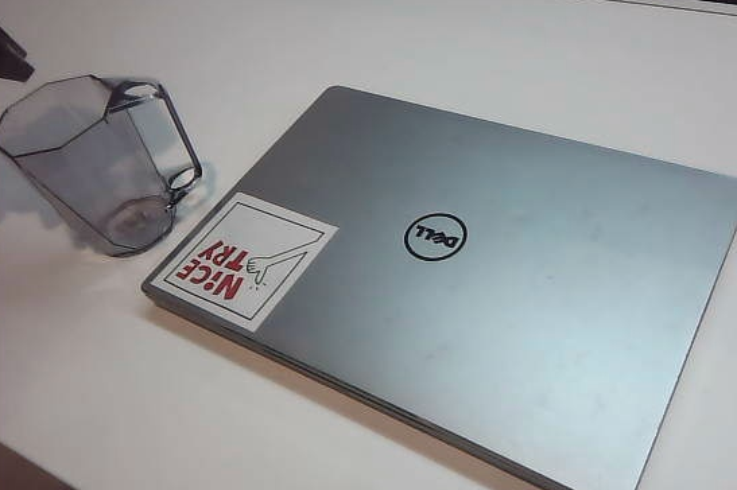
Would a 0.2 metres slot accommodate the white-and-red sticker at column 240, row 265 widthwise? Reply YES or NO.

YES.

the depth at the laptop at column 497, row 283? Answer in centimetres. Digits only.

36.2

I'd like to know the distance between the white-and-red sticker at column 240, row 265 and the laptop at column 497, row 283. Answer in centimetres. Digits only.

16.8

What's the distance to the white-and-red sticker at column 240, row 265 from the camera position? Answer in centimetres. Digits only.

40.0

